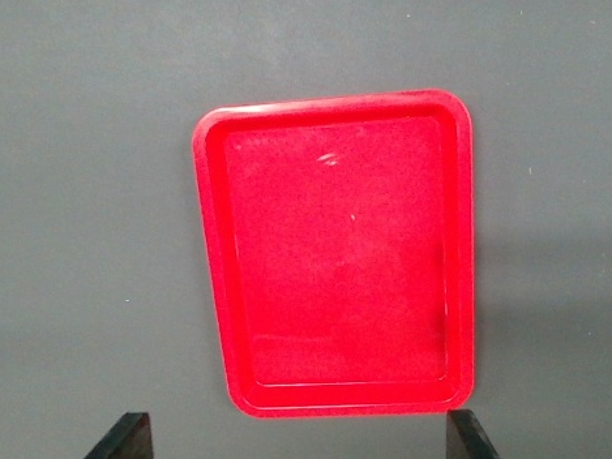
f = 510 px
the spot at (x=248, y=41) → the red tray @ (x=339, y=253) length:
8.9 inches.
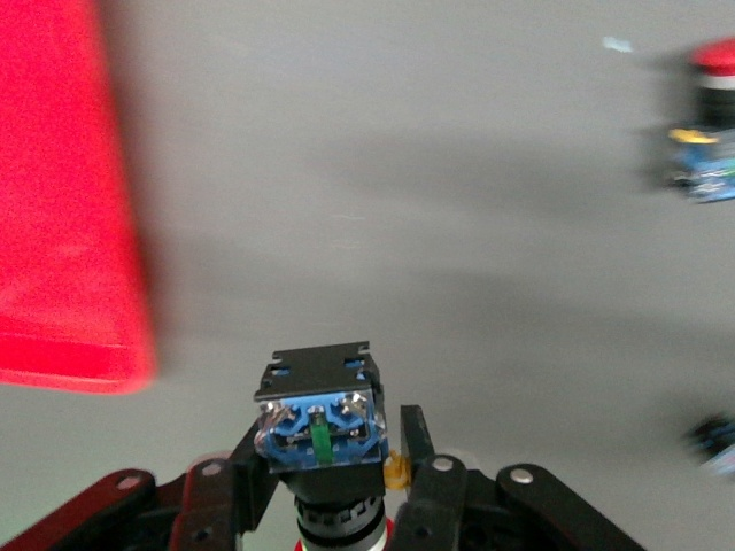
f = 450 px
the blue-bodied button @ (x=324, y=431) → the spot at (x=77, y=264) length:
11.0 inches.
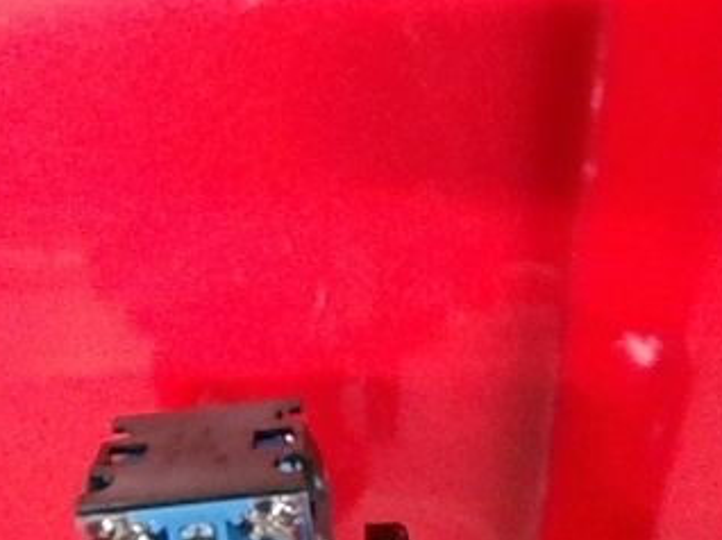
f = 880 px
the spot at (x=462, y=264) → the spot at (x=359, y=57) length:
1.5 inches.
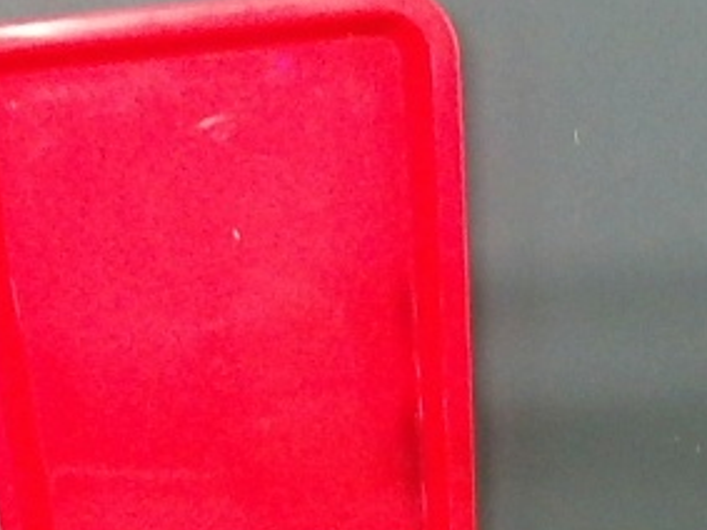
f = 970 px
the spot at (x=598, y=73) → the spot at (x=533, y=186) length:
2.5 inches.
